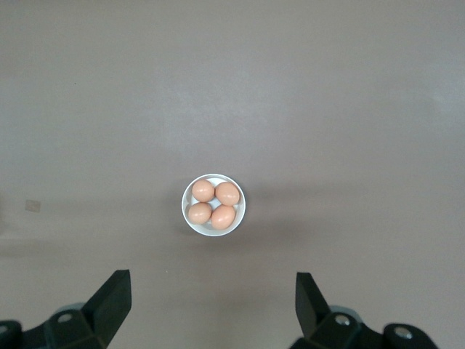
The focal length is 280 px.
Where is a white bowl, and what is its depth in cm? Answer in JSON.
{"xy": [205, 229], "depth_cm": 53.9}
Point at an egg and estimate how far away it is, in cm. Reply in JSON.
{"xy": [223, 216], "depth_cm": 52.5}
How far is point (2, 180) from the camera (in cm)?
56.0
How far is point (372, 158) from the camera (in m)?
0.57
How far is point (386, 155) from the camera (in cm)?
56.7
